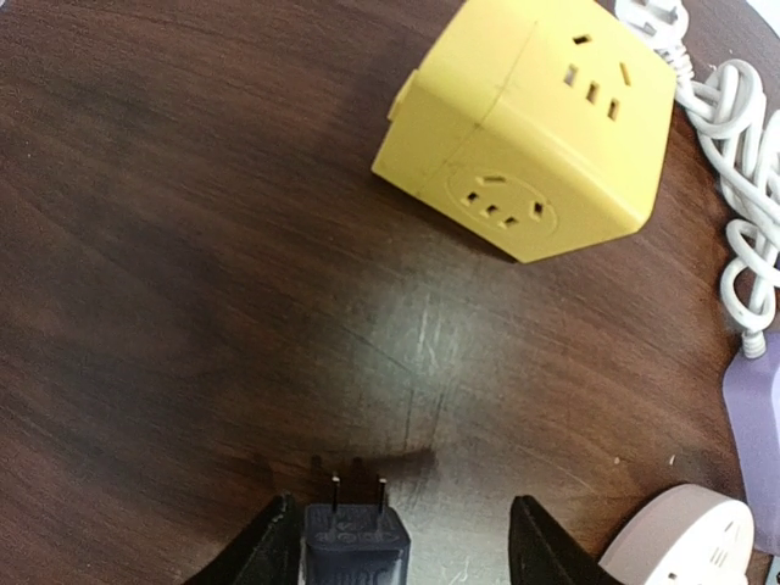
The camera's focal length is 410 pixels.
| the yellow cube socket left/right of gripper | right |
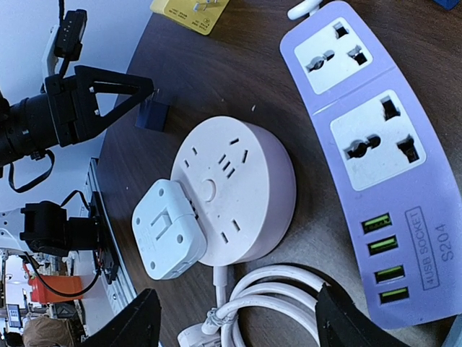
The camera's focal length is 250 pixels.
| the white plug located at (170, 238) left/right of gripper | left |
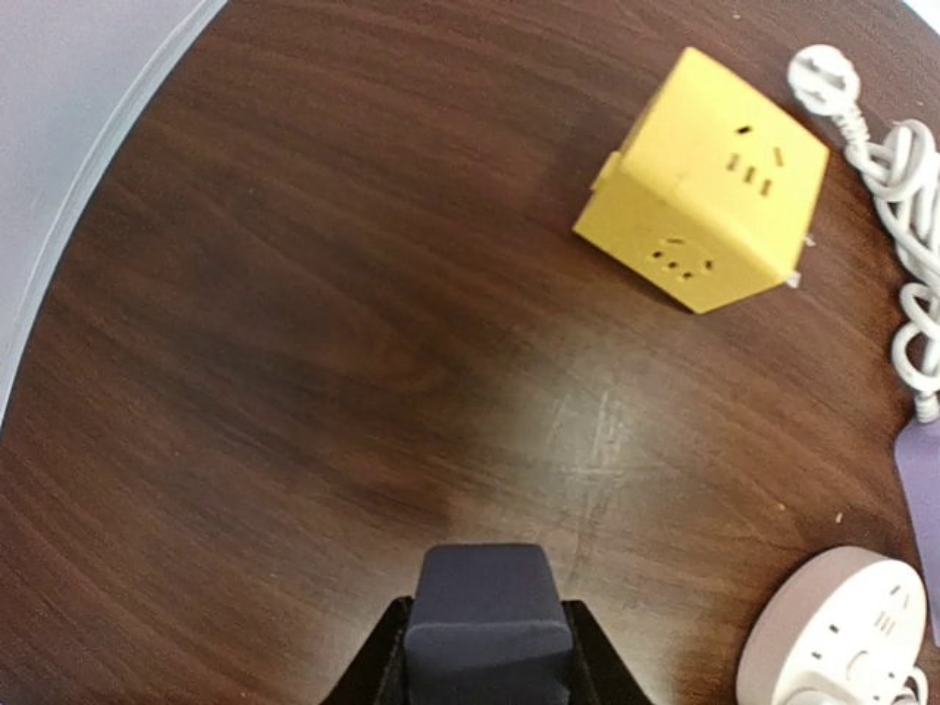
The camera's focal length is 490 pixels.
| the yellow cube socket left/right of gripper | right |
